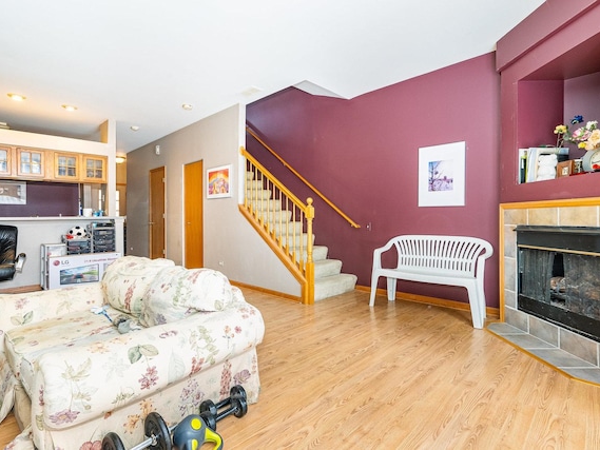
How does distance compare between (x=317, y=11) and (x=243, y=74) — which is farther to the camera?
(x=243, y=74)

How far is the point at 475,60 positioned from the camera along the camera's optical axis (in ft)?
11.7

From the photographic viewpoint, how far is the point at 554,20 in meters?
2.60

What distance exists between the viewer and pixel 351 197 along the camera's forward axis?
4.70 metres

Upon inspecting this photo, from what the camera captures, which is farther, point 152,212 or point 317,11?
point 152,212

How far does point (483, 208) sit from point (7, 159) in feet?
20.7

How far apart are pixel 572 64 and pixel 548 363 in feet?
7.97

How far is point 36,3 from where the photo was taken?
241cm

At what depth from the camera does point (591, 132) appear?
250cm

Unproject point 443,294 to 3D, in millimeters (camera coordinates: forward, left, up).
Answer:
(3836, -1697, -826)

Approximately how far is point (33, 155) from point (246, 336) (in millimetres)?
4999

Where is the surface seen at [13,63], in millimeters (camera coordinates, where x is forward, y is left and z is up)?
(3299, 3145, 1769)

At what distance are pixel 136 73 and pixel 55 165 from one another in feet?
7.60

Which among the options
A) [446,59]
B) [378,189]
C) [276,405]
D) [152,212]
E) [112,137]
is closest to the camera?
[276,405]

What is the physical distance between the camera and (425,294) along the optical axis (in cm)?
397

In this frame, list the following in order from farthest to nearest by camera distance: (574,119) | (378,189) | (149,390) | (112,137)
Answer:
(112,137) > (378,189) > (574,119) > (149,390)

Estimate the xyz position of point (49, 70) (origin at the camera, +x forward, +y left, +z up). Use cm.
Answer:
(347, 288, 178)

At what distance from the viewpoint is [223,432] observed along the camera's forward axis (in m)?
1.52

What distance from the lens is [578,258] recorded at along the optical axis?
2.50 metres

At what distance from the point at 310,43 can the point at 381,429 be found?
10.6 feet

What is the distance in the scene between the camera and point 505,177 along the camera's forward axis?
126 inches

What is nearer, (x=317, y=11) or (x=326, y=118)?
(x=317, y=11)

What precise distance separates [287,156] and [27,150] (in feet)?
13.2
